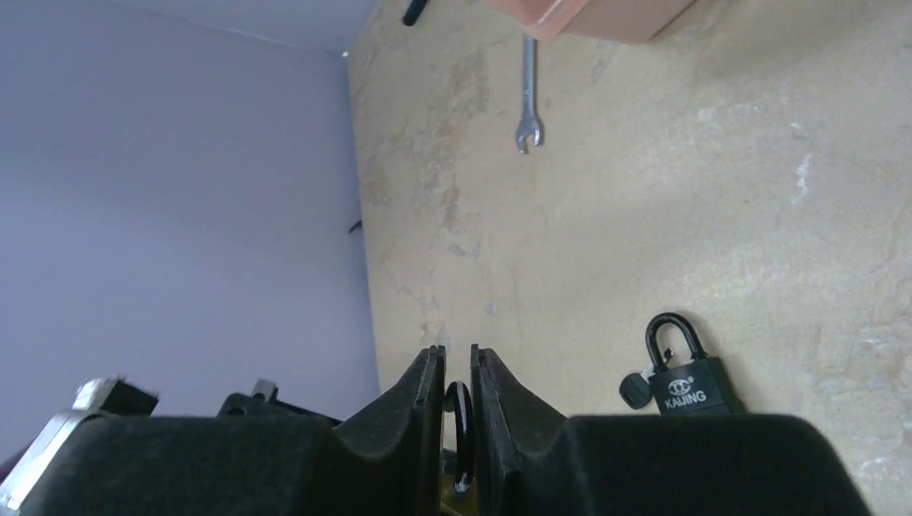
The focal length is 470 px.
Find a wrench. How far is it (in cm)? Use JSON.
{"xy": [530, 124], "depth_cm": 46.9}
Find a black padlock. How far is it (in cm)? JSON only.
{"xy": [692, 387], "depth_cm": 31.9}
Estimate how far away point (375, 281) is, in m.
0.800
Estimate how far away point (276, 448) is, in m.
0.033
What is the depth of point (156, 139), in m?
0.712
